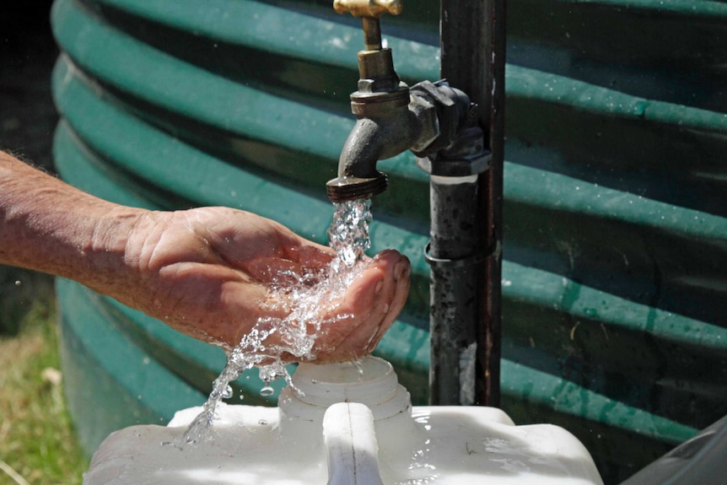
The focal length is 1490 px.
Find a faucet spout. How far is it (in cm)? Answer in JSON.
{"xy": [374, 148], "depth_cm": 85.8}
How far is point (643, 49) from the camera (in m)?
0.991
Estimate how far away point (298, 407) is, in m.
0.854
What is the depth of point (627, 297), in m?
1.032
